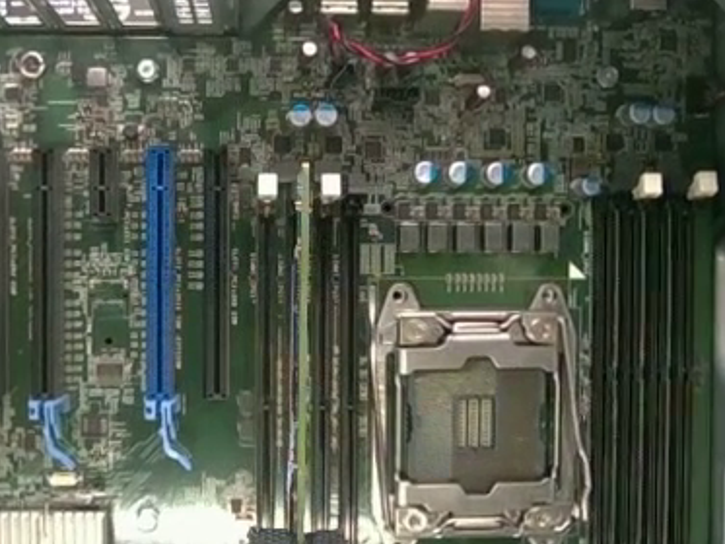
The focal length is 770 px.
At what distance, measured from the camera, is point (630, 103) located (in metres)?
0.305

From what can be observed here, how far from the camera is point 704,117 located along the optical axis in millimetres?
310

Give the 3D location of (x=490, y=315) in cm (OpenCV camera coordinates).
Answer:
(4.7, 1.6, 29.4)

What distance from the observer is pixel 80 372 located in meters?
0.274

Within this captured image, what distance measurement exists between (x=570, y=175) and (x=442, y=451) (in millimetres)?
115

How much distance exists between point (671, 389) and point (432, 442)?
0.307 feet

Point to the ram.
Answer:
(304, 340)

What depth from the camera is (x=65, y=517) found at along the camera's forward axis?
268mm

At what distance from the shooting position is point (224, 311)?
0.918ft

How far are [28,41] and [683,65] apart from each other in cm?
24.8

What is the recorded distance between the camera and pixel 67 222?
272 mm

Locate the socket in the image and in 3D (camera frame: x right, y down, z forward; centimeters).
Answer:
(479,418), at (4.3, 5.5, 29.4)

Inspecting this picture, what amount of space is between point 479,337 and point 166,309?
4.54 inches

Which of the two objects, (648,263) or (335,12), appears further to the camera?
(648,263)

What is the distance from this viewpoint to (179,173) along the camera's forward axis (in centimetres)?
27.8

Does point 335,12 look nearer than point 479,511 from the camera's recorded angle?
Yes

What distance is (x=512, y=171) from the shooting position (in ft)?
0.974

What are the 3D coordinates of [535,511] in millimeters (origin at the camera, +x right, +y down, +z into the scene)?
(64, 90, 296)
